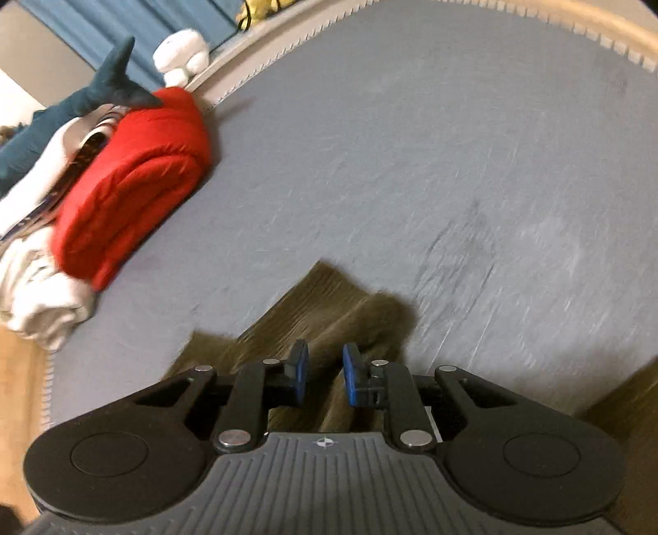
**Question:** Compared with the spot at pixel <415, 286>, is the spot at pixel <67, 334> farther from the camera?
**Answer:** yes

**Question:** What's the distance to the spot at pixel <248, 323> from the camera position? Measure in mm. A rough figure will do. Number only.
**Answer:** 361

**Question:** depth from camera for the spot at pixel <129, 357>
Measure in mm. A rough figure will do. Number only.
**Answer:** 513

**Question:** distance camera the spot at pixel <480, 74>
Measure in mm. A rough figure will do. Number only.
**Answer:** 344

**Question:** So how far away from us is the spot at pixel <571, 272> in this picture? Measure in mm. A rough figure will do. Number only.
**Answer:** 191

